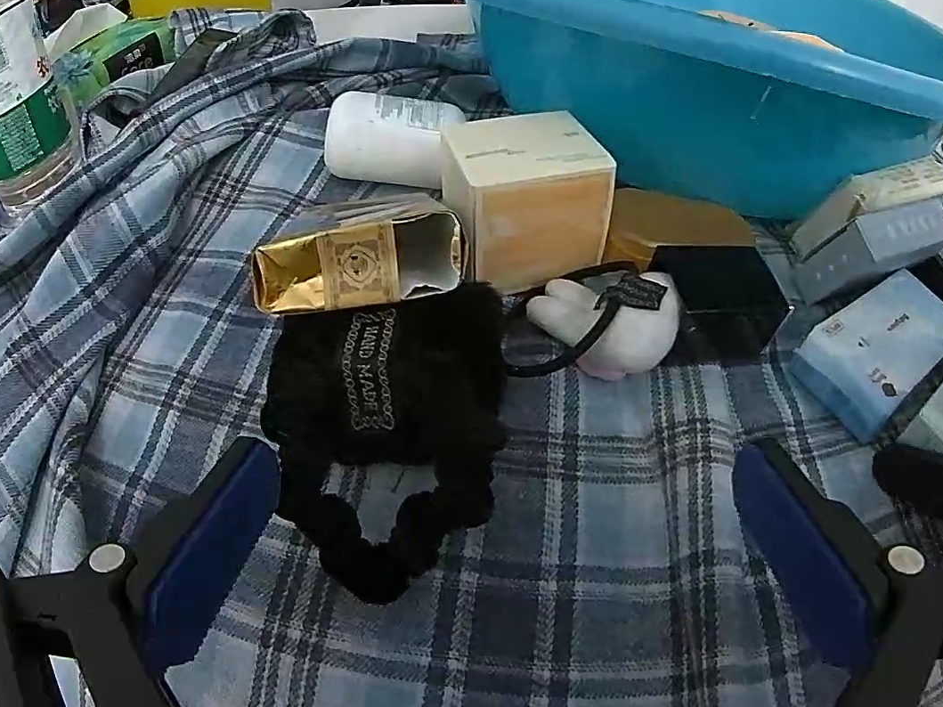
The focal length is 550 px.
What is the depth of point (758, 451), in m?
0.098
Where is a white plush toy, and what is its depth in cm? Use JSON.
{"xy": [620, 328], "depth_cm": 15.1}
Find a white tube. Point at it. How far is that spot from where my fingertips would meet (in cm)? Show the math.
Where the fingertips would meet: pixel (505, 424), depth: about 13.1 cm
White tube: pixel (388, 136), depth: about 21.8 cm
Ahead = object depth - fingertip depth = 21.8 - 13.1 = 8.7 cm
Right of the fingertips: about -4.9 cm
Down from the fingertips: about -9.5 cm
Distance = sqrt(ahead^2 + right^2 + down^2) = sqrt(8.7^2 + (-4.9)^2 + (-9.5)^2) = 13.8 cm
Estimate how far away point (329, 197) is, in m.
0.243
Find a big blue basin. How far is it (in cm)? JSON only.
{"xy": [704, 74], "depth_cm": 16.9}
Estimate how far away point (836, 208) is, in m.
0.189
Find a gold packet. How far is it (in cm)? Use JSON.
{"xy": [357, 270], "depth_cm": 13.6}
